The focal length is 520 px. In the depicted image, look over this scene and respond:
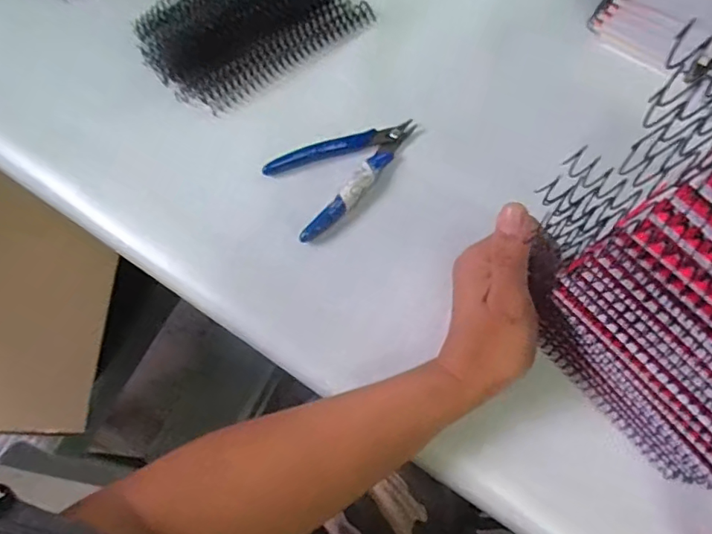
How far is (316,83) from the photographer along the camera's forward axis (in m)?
0.434

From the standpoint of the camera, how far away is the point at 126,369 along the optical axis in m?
0.823

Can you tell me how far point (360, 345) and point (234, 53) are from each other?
26.0cm

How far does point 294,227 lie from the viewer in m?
0.388

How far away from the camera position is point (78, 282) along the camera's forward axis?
1.924 ft

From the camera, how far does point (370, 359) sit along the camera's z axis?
35.4cm

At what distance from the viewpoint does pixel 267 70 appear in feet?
1.419

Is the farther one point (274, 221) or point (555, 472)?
point (274, 221)

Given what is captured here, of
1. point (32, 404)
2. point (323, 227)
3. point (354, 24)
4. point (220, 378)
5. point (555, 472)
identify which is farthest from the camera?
point (220, 378)

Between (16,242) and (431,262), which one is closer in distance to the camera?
(431,262)

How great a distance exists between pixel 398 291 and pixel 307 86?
19.3cm

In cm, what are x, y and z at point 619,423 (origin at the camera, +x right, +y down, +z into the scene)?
(16.6, 9.9, 31.6)

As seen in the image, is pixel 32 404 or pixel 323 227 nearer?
pixel 323 227

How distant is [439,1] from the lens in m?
0.448

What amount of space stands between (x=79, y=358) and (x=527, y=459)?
0.482m

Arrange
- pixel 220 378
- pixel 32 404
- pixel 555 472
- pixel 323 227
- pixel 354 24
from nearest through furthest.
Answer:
pixel 555 472 → pixel 323 227 → pixel 354 24 → pixel 32 404 → pixel 220 378

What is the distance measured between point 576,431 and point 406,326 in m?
0.131

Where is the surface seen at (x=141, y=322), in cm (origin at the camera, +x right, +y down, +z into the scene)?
(-32.4, 8.4, 80.6)

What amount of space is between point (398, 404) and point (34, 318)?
44.6 cm

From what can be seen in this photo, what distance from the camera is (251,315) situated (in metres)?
0.371

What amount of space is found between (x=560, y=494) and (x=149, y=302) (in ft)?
2.161

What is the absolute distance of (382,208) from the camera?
1.271ft

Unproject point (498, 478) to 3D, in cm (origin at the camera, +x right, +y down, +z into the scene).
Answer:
(9.4, 13.9, 33.6)
